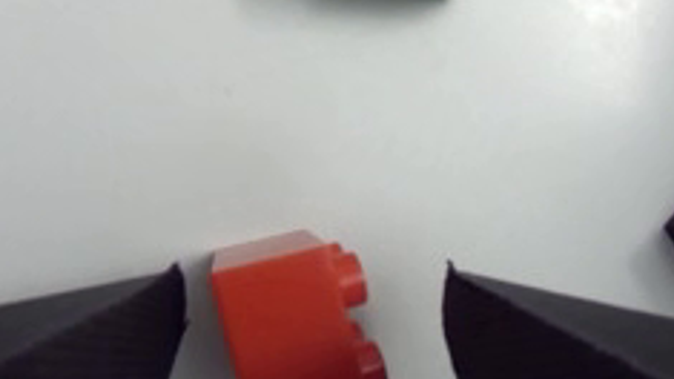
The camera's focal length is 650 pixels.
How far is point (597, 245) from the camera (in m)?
0.136
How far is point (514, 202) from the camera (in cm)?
13.5
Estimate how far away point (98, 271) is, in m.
0.124
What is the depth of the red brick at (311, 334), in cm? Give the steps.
Actual size ≈ 2.1 cm
Edge pixels: (230, 355), (358, 323)
Size in the image = √((358 - 230)² + (355 - 323)²) = 132 px
Depth = focal length · actual size / size in the image = 650 · 2.1 / 132 = 10.3 cm
